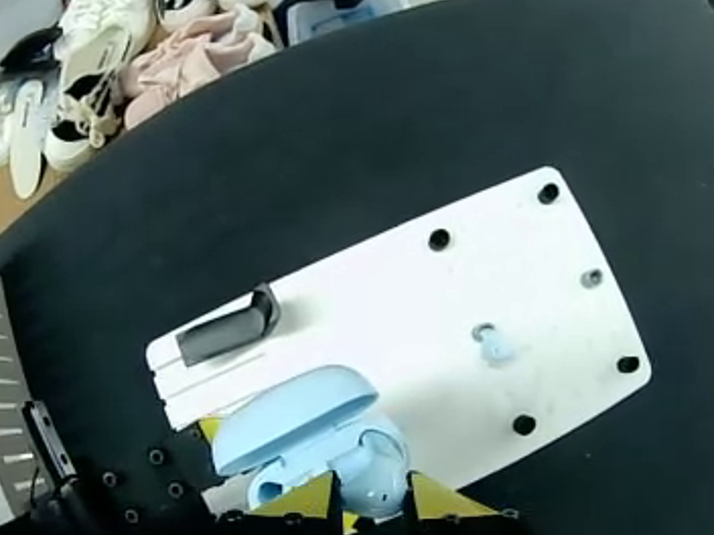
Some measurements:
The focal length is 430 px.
The surface at (197, 43) sits deeper in the scene than the surface at (151, 207), by two hundred twenty-nine millimetres.
Along the camera's viewing axis, the surface at (266, 505) is eighty-three millimetres out.
From the viewpoint of this photo, the surface at (114, 394) is two hundred fifty-nine millimetres away.
From the look of it, the surface at (15, 438) is two hundred eighteen millimetres from the camera.
Measured from the camera, the surface at (542, 479) is two hundred twenty-six millimetres away.
Between the surface at (542, 479) and the surface at (15, 438), the distance is three hundred sixty-eight millimetres.
The straight-line distance between the surface at (410, 329) and the surface at (114, 394) is two hundred ten millimetres.
